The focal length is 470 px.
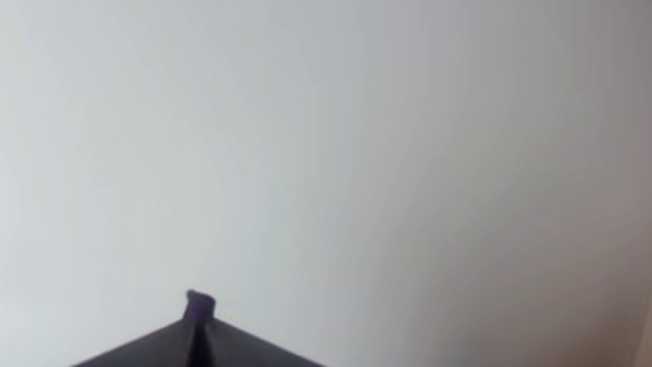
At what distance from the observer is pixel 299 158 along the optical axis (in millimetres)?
525

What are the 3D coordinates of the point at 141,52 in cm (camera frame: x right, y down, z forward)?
(-18.5, -13.9, 45.1)

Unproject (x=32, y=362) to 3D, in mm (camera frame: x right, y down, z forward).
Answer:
(-310, 198, 414)

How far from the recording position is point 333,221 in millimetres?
546

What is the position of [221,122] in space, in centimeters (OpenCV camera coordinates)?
(-10.9, -6.5, 48.7)

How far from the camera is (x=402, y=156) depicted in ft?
1.905

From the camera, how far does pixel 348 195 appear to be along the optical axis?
1.812 feet

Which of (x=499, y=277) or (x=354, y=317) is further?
(x=499, y=277)

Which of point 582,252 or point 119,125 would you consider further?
point 582,252

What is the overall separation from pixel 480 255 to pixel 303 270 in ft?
0.899

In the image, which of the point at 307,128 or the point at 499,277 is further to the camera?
the point at 499,277

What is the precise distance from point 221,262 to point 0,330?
0.848 feet

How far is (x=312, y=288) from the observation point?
0.540 metres

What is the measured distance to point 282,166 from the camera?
0.516 metres

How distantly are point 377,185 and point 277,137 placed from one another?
137 mm

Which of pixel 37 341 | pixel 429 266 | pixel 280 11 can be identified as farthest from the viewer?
pixel 429 266

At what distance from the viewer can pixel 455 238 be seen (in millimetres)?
626

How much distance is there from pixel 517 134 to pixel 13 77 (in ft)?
2.166

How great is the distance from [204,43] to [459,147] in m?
0.352

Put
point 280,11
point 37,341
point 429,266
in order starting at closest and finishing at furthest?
point 37,341 → point 280,11 → point 429,266

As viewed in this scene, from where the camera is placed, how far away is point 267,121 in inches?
20.01

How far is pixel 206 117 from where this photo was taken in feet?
1.576

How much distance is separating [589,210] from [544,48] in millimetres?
288
